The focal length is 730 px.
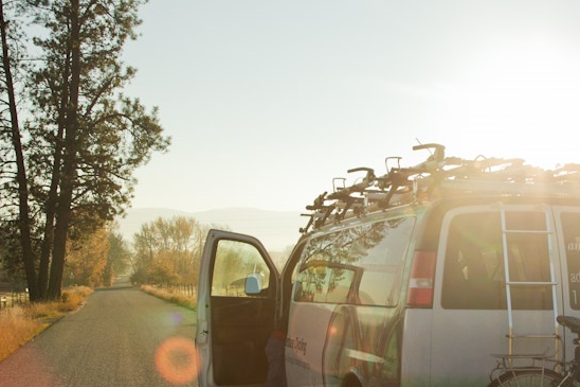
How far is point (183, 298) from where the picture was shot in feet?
147

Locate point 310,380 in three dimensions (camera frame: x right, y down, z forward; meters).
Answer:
(0.19, 1.67, 6.51)

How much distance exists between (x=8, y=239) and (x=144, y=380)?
70.1 ft

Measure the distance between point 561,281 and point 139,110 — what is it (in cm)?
2931

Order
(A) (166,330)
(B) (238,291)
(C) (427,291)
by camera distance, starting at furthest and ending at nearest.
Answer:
(A) (166,330) > (B) (238,291) > (C) (427,291)

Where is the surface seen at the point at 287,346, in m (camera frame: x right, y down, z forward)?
(-0.02, 1.58, 7.56)

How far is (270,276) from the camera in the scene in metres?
8.73

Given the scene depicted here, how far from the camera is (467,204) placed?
4692 millimetres

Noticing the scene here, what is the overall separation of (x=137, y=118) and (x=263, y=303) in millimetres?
24902

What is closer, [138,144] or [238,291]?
[238,291]

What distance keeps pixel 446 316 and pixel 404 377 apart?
0.45 m

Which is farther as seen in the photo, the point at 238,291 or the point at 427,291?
the point at 238,291

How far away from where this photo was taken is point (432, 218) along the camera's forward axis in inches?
183

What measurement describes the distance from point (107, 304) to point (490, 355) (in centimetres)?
4295

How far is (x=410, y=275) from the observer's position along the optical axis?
454cm

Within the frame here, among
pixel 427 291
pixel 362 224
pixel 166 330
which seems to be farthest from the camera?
pixel 166 330

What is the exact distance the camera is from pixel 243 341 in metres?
8.31

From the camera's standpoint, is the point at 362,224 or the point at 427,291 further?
the point at 362,224

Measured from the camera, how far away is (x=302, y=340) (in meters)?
6.91

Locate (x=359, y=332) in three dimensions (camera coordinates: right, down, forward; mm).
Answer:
(507, 1010, 5280)

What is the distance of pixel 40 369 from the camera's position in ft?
45.4

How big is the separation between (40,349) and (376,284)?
577 inches

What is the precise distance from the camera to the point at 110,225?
3345cm
